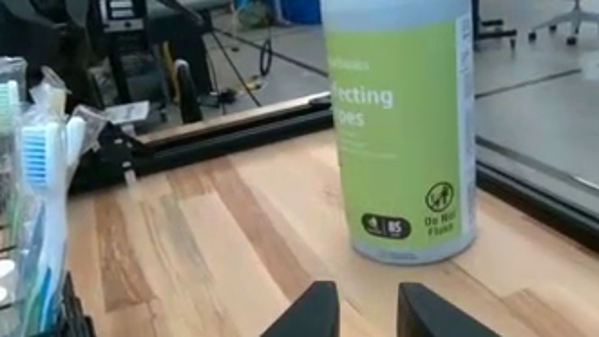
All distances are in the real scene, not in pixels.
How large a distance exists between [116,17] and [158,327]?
300 mm

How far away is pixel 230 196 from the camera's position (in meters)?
0.634

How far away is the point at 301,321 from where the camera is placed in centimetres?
8.5

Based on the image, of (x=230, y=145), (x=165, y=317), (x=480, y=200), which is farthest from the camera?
(x=230, y=145)

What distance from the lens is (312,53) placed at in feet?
16.790

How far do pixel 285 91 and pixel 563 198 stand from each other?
3708 millimetres

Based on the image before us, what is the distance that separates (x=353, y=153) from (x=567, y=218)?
0.184 m

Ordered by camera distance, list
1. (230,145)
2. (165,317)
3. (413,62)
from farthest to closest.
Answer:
(230,145)
(165,317)
(413,62)

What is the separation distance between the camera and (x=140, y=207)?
0.641 m

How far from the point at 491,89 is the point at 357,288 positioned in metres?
3.645

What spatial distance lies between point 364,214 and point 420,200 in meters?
0.048

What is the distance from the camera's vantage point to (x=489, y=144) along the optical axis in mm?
2993

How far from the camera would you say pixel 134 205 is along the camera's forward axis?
0.648m

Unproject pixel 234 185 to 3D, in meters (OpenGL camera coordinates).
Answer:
(-0.073, -0.020, -0.665)

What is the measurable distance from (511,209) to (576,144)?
2631 mm

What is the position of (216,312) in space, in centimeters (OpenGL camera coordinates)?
(-6.3, -10.9, -43.8)

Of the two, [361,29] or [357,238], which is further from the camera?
[357,238]

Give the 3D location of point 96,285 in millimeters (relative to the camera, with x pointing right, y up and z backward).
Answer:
(-173, -100, -500)

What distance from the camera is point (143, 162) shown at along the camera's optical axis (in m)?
0.733

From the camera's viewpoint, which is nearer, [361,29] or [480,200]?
[361,29]

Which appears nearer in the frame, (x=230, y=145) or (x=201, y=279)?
(x=201, y=279)

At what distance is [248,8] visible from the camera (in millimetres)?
5675

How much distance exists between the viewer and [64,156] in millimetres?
264
